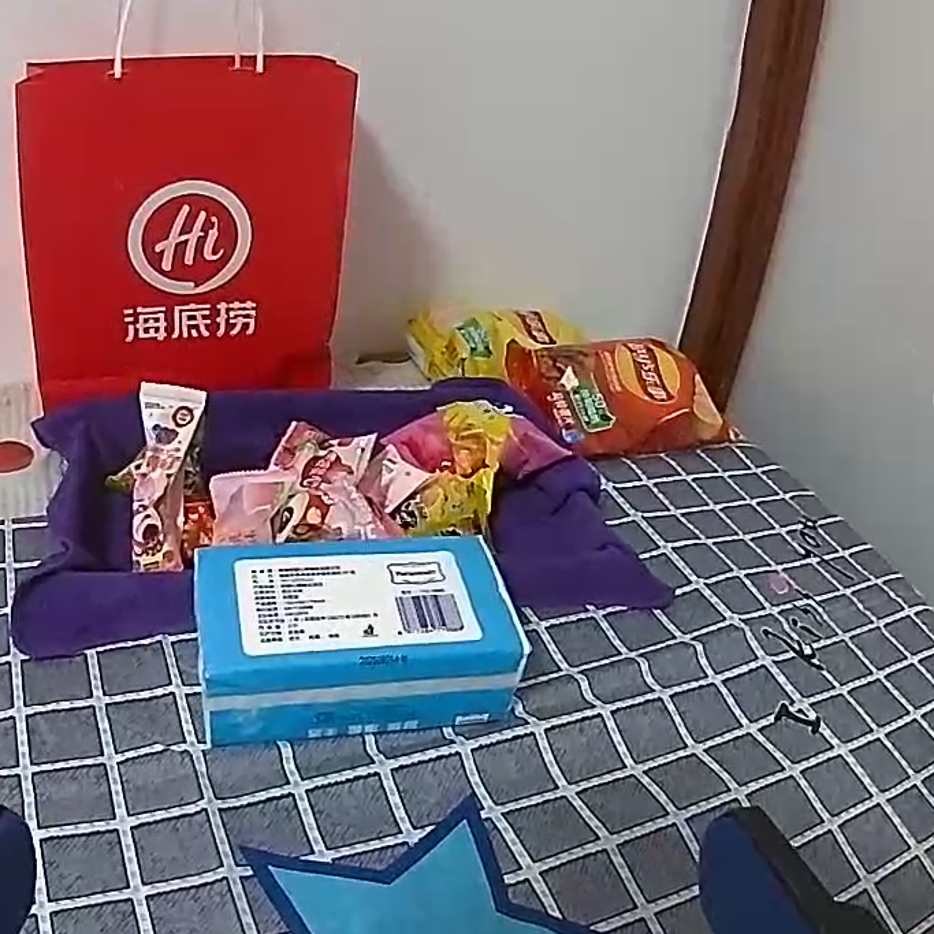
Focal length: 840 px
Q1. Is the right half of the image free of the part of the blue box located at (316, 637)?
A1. Yes.

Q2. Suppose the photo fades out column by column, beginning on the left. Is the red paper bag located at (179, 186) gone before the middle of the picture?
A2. Yes.

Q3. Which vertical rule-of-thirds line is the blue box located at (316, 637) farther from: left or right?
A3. Right.

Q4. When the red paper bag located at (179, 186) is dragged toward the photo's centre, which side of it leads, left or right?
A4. Right.

